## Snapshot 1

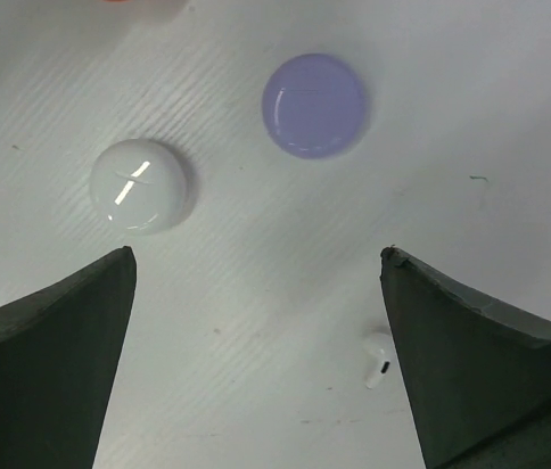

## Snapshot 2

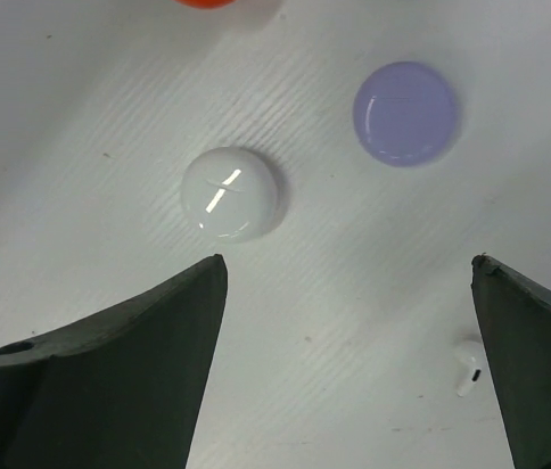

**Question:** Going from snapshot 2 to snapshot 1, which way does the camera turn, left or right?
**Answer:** Right

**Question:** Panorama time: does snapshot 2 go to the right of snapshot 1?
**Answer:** No

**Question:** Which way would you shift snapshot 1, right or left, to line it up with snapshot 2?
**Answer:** Right

